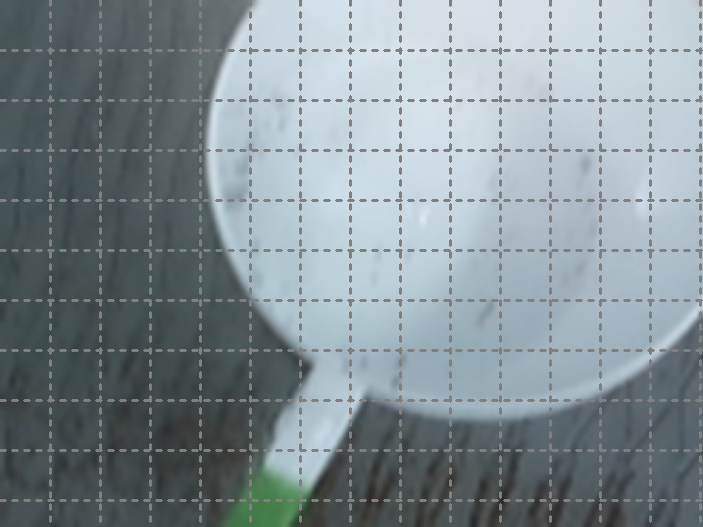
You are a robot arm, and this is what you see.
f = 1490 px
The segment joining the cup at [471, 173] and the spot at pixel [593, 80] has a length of 1.2 inches.
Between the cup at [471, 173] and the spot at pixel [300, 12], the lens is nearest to the spot at pixel [300, 12].
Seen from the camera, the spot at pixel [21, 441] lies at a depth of 10.6 inches.
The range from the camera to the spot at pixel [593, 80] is 9.9 inches.
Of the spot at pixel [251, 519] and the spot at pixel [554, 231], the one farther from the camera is the spot at pixel [554, 231].
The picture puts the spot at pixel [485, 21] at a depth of 10.2 inches.
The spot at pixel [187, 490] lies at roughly 10.7 inches from the camera.
